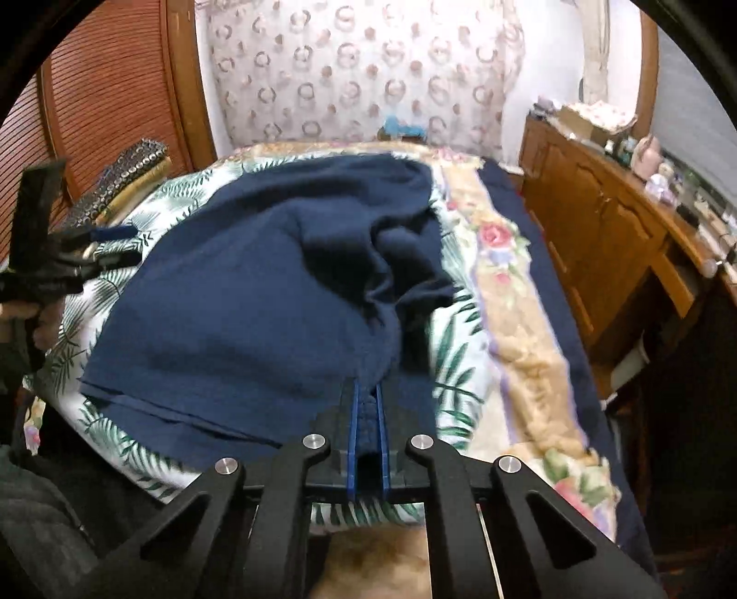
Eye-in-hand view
Query: Is the spot at <482, 163> more remote from the camera than the spot at <500, 238>? Return a boolean.
Result: True
Query: depth from camera for the spot at <375, 85>
Result: About 1412 mm
Query: Estimate depth: the spot at <446, 85>.
Result: About 1338 mm
Query: Could you estimate how far the spot at <484, 122> is from the camera?
Result: About 1462 mm
Query: How far does the spot at <505, 278> lie from the point of view of this shot?
Result: About 571 mm
Query: Could you estimate how far the spot at <268, 151> is from the camera?
Result: About 1126 mm
